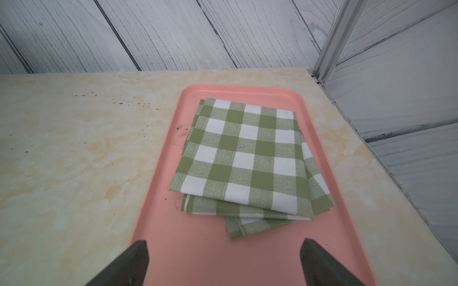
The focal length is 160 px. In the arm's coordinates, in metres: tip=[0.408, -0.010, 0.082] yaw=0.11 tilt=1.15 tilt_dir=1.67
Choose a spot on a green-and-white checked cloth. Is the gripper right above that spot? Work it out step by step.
Green-and-white checked cloth: at (245, 163)
Going straight down, the gripper lands at: (224, 259)
Gap right in the picture ≈ 0.023 m
Gap up in the picture ≈ 0.089 m
Picture right, in the arm's axes = (cos(yaw), sin(yaw)) = (cos(0.11), sin(0.11)) = (0.994, 0.110)
Picture up, in the arm's axes = (-sin(yaw), cos(yaw)) = (-0.110, 0.994)
Move = gap right · picture right + gap up · picture up = 0.023 · (0.994, 0.110) + 0.089 · (-0.110, 0.994) = (0.013, 0.091) m
Target = tip + move = (0.408, -0.010) + (0.013, 0.091) = (0.421, 0.081) m
Length of the move = √(0.013² + 0.091²) = 0.092 m
Lined up (within 0.02 m)? 0.092 ≥ 0.02, so no
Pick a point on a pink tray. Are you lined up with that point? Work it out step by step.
Pink tray: at (194, 255)
Going straight down, the gripper lands at: (224, 259)
Gap right in the picture ≈ -0.028 m
Gap up in the picture ≈ 0.002 m
Picture right, in the arm's axes = (cos(yaw), sin(yaw)) = (cos(0.11), sin(0.11)) = (0.994, 0.110)
Picture up, in the arm's axes = (-sin(yaw), cos(yaw)) = (-0.110, 0.994)
Move = gap right · picture right + gap up · picture up = -0.028 · (0.994, 0.110) + 0.002 · (-0.110, 0.994) = (-0.028, -0.001) m
Target = tip + move = (0.408, -0.010) + (-0.028, -0.001) = (0.380, -0.011) m
Length of the move = √((-0.028)² + (-0.001)²) = 0.028 m
Lined up (within 0.02 m)? 0.028 ≥ 0.02, so no
